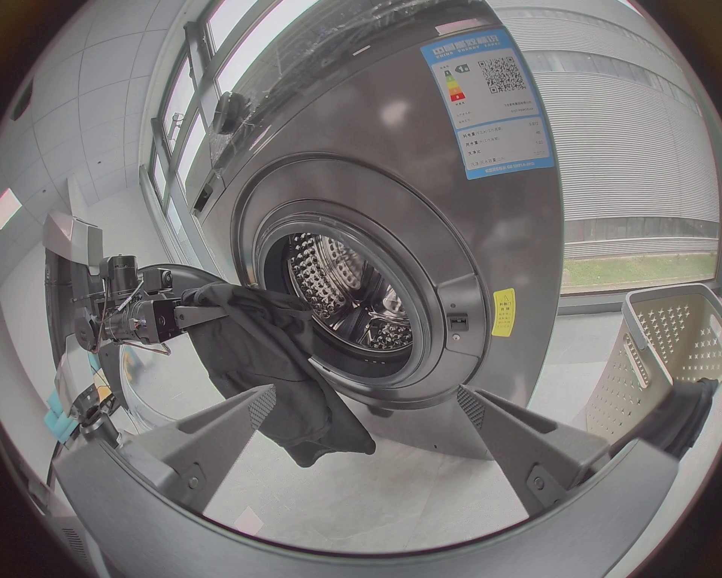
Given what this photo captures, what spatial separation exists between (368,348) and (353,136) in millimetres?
392

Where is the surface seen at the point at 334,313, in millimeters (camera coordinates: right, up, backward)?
(-81, -73, -583)

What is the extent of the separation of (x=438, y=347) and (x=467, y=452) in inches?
14.52

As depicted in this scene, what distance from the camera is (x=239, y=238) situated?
309mm

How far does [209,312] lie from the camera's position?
19.8cm

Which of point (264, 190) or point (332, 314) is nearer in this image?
point (264, 190)

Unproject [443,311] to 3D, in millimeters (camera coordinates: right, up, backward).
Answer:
(88, -24, -199)

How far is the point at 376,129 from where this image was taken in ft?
0.424

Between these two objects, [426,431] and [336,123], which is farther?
[426,431]

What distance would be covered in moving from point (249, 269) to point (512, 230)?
0.406 m

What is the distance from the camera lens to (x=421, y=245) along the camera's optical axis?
17.3 centimetres

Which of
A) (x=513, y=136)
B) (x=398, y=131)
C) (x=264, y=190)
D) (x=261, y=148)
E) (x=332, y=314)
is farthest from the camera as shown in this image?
(x=332, y=314)

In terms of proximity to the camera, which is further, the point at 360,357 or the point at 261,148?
the point at 360,357

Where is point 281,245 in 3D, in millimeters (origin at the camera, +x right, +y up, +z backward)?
(-134, 72, -311)

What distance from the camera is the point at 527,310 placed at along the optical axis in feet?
0.475

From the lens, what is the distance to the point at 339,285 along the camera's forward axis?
2.119ft

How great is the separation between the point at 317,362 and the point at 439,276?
1.087 ft

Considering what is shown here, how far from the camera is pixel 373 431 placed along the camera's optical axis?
50.1cm

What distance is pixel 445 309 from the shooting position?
0.197 meters

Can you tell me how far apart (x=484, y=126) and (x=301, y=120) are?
0.159 meters

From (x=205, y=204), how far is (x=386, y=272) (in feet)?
1.249

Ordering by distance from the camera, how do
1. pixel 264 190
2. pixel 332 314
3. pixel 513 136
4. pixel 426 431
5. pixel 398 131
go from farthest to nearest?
pixel 332 314 > pixel 426 431 > pixel 264 190 > pixel 398 131 > pixel 513 136

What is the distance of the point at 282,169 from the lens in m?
0.192
